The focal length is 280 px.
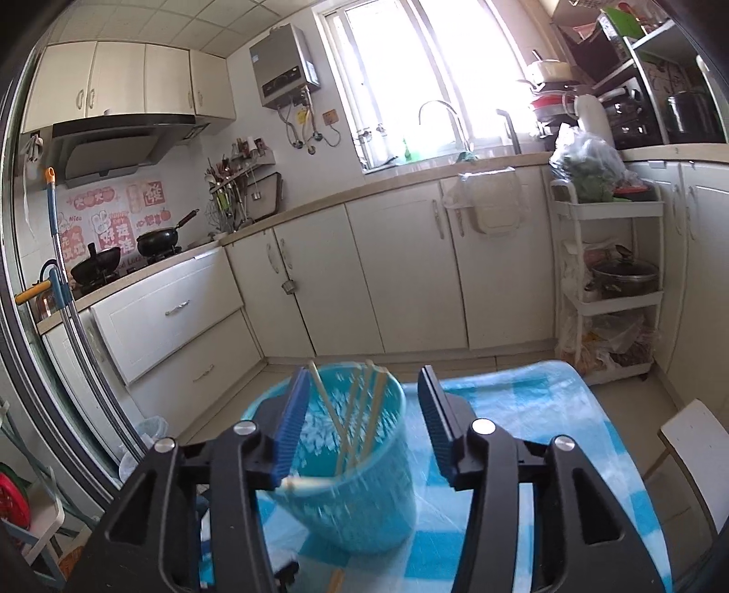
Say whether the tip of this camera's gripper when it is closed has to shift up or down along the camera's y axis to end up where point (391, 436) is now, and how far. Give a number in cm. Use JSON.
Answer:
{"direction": "down", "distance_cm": 3.9}

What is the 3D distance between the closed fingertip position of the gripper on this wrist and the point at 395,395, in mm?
71

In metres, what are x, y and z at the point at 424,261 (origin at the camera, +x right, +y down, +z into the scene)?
(0.222, -0.162, 1.002)

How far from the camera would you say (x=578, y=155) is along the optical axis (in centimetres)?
49.6

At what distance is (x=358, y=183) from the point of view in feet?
4.903

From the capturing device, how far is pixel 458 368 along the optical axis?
1087 millimetres

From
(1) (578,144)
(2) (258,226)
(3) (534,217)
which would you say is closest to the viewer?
(1) (578,144)

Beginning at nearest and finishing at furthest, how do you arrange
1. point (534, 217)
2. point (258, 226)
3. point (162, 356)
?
point (534, 217) < point (162, 356) < point (258, 226)

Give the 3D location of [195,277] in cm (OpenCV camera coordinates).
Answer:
(-77.3, -13.1, 111.7)

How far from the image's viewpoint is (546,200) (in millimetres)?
754

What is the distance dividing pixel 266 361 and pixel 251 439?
5.256 ft

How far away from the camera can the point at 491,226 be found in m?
0.767

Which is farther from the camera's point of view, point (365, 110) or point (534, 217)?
point (365, 110)

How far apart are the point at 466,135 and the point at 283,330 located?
1.426 meters

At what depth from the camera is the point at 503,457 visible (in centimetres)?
6.0

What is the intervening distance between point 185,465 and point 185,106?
1964mm

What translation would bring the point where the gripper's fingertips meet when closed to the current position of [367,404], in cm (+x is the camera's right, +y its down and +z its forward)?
(0.2, 4.4, 8.9)

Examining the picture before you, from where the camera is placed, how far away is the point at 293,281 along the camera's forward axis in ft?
4.050

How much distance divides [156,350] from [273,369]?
0.706m

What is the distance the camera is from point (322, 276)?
3.871ft

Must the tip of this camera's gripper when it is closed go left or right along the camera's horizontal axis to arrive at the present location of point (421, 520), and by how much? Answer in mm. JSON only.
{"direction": "right", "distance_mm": 57}

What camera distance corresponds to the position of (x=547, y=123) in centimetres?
89.8

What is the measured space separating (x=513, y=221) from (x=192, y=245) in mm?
1902

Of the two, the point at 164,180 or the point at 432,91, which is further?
the point at 164,180

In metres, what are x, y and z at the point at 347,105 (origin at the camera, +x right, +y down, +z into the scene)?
(-0.093, -1.172, 1.340)

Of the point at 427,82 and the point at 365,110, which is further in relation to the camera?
the point at 365,110

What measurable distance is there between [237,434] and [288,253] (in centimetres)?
118.8
